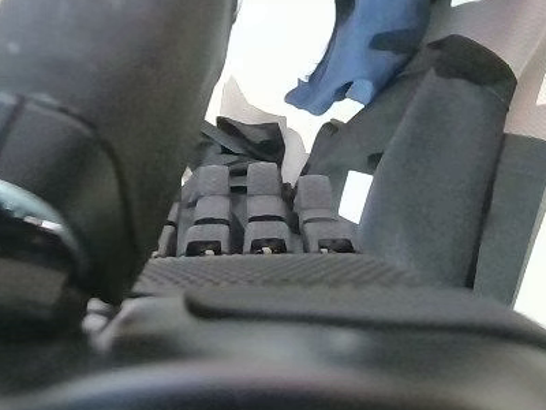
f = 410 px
[request] between pixel [359, 108] and the black cloth at pixel [460, 144] which is further from camera
[reply] Pixel [359, 108]
[request] between pixel [326, 75] and pixel [533, 22] which is further from camera
[reply] Pixel [326, 75]
[request] between pixel [460, 73] and pixel [34, 105] which is further from camera
[reply] Pixel [460, 73]
[request] The black cloth at pixel [460, 144] from pixel [533, 22], distance?
[reply] 103 mm
[request] How far away does pixel [401, 190] sit from the point where this was shot?
[reply] 250 mm
[request] Camera distance of pixel [505, 144]?
[reply] 251 mm
[request] Find the distance between pixel [460, 73] and pixel [401, 190].
[reply] 82 mm
